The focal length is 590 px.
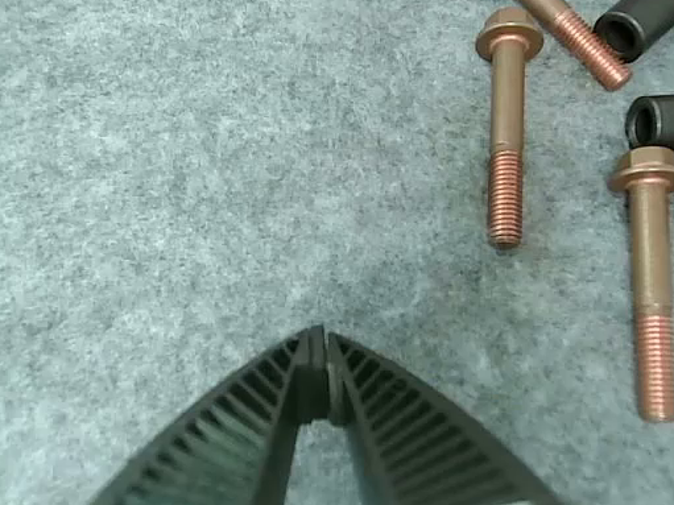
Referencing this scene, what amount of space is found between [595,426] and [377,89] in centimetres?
11.7

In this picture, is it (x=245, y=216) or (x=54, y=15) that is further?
(x=54, y=15)

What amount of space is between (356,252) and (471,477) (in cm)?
9.3

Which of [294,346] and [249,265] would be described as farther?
[249,265]

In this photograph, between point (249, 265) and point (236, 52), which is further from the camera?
point (236, 52)

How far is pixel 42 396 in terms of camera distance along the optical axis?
0.513 ft

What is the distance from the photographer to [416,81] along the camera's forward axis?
190 millimetres

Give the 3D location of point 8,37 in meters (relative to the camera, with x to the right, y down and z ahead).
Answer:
(-0.105, -0.069, 0.194)

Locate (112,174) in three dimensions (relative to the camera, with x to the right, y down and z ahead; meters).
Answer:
(-0.066, -0.023, 0.178)

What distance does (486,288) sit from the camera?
166 millimetres

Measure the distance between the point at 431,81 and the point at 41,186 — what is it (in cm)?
12.2

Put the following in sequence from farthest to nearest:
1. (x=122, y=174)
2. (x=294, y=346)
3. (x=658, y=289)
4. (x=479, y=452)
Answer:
(x=122, y=174)
(x=658, y=289)
(x=294, y=346)
(x=479, y=452)

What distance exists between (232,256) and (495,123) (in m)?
0.09

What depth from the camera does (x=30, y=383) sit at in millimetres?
157

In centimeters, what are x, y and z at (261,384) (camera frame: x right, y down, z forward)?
(-1.4, 2.4, 11.0)

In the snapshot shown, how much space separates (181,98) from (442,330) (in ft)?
0.35

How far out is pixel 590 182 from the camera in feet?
0.58

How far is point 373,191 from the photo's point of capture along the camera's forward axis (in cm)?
17.6

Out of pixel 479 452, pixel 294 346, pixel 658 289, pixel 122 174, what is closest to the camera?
pixel 479 452

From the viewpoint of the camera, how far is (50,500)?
148mm

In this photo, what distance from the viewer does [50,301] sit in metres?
0.17

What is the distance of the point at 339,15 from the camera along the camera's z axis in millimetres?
198

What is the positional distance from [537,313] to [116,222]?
4.79 inches
